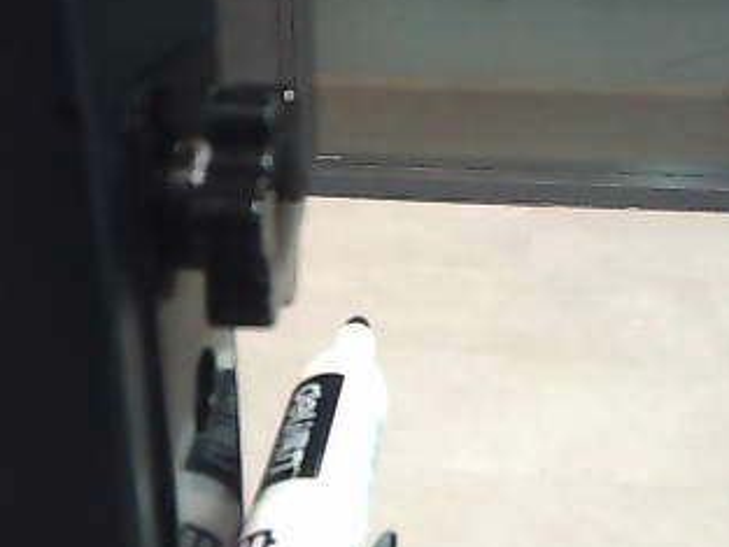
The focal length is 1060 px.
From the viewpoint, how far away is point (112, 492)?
0.096 metres

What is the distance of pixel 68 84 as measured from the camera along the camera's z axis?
0.078 m

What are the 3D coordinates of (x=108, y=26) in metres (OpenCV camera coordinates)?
(-0.020, -0.019, 0.081)

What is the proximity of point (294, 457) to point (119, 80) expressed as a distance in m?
0.072

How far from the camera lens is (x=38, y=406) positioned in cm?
9.2

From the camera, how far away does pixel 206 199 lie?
9.2 centimetres

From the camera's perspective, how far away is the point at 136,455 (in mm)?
95

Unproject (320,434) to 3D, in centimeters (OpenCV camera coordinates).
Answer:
(-0.6, 2.2, 14.8)

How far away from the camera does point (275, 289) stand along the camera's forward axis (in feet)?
0.330

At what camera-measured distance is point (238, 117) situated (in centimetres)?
9.6

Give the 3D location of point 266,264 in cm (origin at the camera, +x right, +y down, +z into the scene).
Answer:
(-0.9, -0.1, 9.7)

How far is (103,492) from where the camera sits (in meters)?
0.096

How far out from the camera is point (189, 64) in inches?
3.92
